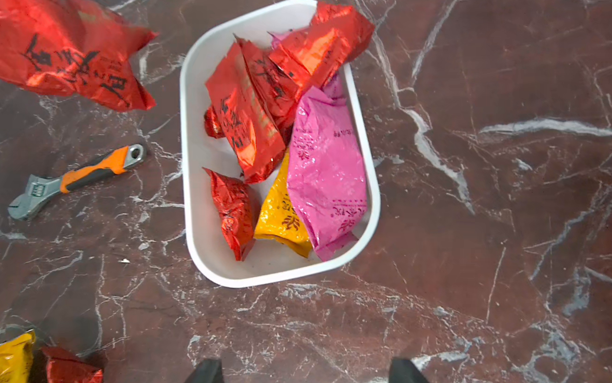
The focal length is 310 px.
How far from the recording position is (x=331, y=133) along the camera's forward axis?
24.4 centimetres

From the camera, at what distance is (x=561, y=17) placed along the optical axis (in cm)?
30.8

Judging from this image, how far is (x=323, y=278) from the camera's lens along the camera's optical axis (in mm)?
294

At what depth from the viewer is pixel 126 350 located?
322mm

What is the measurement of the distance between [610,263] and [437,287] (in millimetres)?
129

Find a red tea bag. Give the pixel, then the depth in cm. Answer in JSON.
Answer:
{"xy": [48, 50], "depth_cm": 15.4}

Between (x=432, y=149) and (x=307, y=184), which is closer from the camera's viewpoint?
(x=307, y=184)

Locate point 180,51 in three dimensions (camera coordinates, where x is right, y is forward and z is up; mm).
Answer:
(-168, 421, 174)

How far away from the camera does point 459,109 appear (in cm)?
30.7

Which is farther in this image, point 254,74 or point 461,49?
point 461,49

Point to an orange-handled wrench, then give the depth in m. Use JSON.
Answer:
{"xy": [77, 178], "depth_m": 0.385}

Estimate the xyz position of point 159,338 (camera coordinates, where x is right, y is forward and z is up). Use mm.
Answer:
(-149, 317, -139)

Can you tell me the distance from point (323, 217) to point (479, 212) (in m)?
0.14

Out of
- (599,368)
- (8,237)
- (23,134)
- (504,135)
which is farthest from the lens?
(23,134)

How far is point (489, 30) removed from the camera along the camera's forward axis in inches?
12.68

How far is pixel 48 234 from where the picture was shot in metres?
0.39

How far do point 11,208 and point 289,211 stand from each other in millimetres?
383

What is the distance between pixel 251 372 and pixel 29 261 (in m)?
0.32

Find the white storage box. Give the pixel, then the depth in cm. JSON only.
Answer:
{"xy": [193, 210], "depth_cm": 27.4}

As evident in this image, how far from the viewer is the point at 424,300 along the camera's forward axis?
0.27 m
